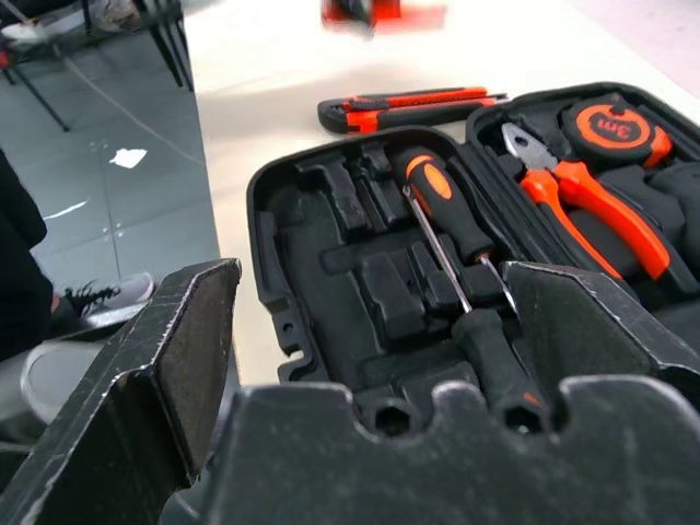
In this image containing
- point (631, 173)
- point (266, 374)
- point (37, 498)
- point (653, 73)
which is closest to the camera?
point (37, 498)

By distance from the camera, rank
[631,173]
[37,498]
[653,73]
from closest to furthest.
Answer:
[37,498] < [631,173] < [653,73]

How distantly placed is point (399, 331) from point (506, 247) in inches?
3.01

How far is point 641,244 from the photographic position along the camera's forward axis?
22.7 cm

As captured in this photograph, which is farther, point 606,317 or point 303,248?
point 303,248

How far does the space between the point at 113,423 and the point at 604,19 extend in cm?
49.2

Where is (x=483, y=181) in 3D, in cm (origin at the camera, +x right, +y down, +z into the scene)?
(8.1, -4.8, 25.8)

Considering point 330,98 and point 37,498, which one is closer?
point 37,498

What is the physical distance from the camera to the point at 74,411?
5.4 centimetres

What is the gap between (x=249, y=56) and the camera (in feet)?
1.350

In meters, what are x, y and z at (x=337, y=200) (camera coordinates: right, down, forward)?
(-0.006, -0.037, 0.265)

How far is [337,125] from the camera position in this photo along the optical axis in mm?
326

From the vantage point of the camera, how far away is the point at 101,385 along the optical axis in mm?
55

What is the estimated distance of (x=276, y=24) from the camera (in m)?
0.445

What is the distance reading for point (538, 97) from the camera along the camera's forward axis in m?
0.297

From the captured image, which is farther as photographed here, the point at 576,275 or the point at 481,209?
the point at 481,209

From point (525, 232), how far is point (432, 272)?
55 millimetres

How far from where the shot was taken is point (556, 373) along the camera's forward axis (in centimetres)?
8.1

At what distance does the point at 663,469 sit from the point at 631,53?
16.50 inches

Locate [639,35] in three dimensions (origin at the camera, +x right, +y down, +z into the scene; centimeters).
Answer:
(24.9, -19.4, 37.1)

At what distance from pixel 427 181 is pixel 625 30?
0.899 feet

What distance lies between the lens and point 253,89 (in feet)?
1.250

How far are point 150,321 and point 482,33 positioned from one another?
0.425 metres
